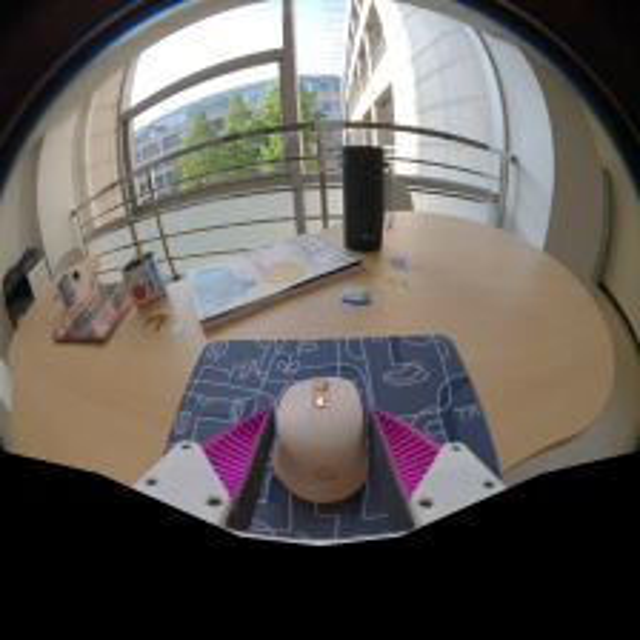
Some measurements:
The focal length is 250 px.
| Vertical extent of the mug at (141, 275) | 9.0 cm |
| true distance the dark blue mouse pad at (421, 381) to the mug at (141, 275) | 43.5 cm |
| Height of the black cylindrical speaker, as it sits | 20.5 cm |
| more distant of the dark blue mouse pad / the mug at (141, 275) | The mug |
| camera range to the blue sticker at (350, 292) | 37.2 cm |
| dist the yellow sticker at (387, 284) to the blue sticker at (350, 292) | 6.6 cm |
